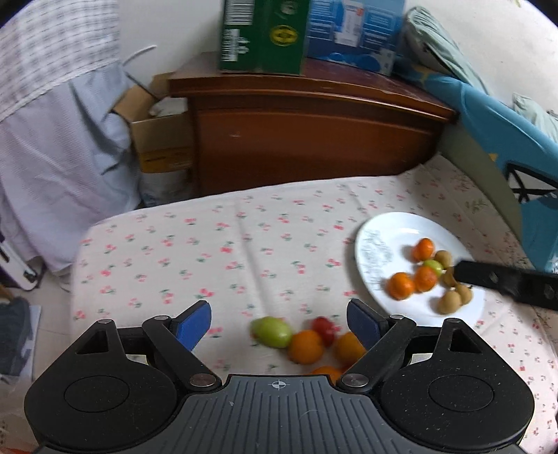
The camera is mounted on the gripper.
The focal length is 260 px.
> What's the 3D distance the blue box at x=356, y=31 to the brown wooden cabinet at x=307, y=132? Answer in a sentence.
The real-world distance between the blue box at x=356, y=31 and the brown wooden cabinet at x=307, y=132 is approximately 324 mm.
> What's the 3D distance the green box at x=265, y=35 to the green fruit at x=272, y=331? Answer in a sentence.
The real-world distance between the green box at x=265, y=35 and the green fruit at x=272, y=331 is approximately 347 mm.
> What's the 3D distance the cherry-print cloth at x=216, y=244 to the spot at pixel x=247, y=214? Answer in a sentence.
The real-world distance between the cherry-print cloth at x=216, y=244 and the spot at pixel x=247, y=214 is approximately 63 mm.
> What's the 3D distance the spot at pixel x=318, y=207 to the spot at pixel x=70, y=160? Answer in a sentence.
The real-world distance between the spot at pixel x=318, y=207 and the spot at pixel x=70, y=160 is approximately 468 mm.
